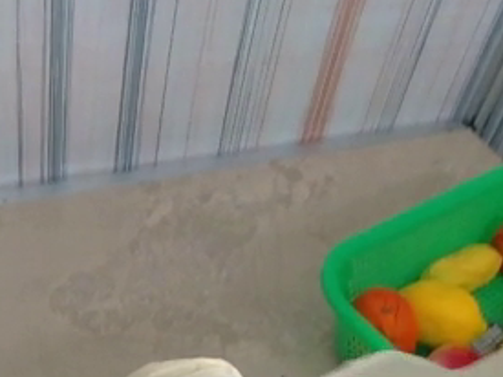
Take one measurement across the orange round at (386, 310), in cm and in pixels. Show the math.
Actual span ≈ 6.4 cm
Edge pixels: (365, 289), (416, 339)
Span in the image = sqrt((416 - 365)^2 + (339 - 289)^2) = 71 px
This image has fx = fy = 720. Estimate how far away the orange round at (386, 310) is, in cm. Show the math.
Depth = focal length * actual span / span in the image = 720 * 6.4 / 71 = 64.9 cm
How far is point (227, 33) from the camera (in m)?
0.800
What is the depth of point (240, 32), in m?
0.806
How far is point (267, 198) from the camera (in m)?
0.842
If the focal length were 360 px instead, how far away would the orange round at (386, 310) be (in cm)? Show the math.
Depth = focal length * actual span / span in the image = 360 * 6.4 / 71 = 32.5 cm
